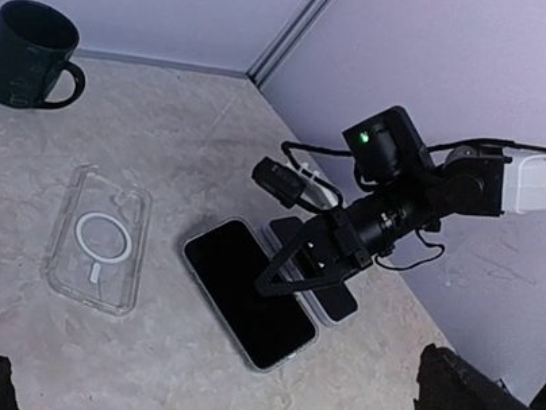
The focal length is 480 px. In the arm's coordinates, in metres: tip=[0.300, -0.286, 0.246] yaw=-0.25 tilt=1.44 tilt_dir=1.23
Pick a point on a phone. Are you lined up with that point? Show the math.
Phone: at (270, 329)
Spot straight below the gripper: below the image
Error right in the image ≈ 0.214 m
Error up in the image ≈ 0.213 m
Image right, in the arm's axes = (cos(yaw), sin(yaw)) = (cos(-0.25), sin(-0.25)) = (0.969, -0.247)
Image up, in the arm's axes = (-sin(yaw), cos(yaw)) = (0.247, 0.969)
Move = error right * image right + error up * image up = 0.214 * (0.969, -0.247) + 0.213 * (0.247, 0.969) = (0.260, 0.154) m
New position = tip + move = (0.300, -0.286) + (0.260, 0.154) = (0.560, -0.132) m
Distance to move = sqrt(0.260^2 + 0.154^2) = 0.302 m
Lined up (within 0.02 m)? 0.302 >= 0.02, so no
